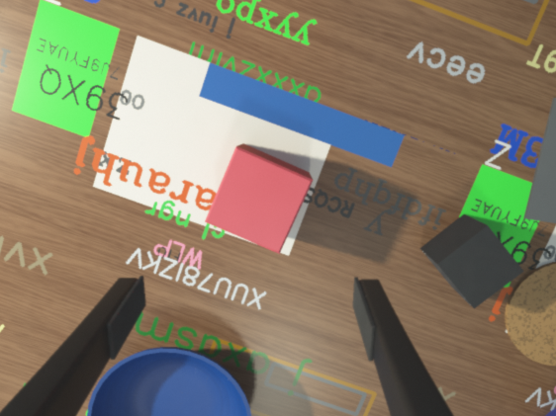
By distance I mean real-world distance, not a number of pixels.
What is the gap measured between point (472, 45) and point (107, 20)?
26.0 cm

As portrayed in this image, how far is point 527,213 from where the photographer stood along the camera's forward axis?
0.345 meters

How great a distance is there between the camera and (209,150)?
0.344 meters

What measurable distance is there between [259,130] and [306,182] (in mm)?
70

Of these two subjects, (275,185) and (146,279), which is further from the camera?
(146,279)

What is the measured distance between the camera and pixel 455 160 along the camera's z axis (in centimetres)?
34.1

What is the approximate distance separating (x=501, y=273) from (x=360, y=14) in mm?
204

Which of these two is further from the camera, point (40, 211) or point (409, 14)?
point (40, 211)

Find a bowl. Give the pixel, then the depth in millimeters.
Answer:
(168, 402), 375 millimeters

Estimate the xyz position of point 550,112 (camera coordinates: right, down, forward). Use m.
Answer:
(0.197, -0.069, 0.333)

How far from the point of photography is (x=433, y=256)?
32.6cm

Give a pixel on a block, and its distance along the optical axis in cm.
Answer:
(259, 198), 29.5 cm

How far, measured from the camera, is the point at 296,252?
356 millimetres

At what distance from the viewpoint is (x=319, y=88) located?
334 millimetres

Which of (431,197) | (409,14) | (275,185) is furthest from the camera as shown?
(431,197)

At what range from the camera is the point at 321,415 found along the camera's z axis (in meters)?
0.379

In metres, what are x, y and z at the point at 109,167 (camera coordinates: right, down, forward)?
(-0.126, -0.030, 0.347)

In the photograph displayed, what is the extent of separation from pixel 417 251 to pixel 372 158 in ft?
0.262

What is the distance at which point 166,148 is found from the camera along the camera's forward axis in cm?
34.4
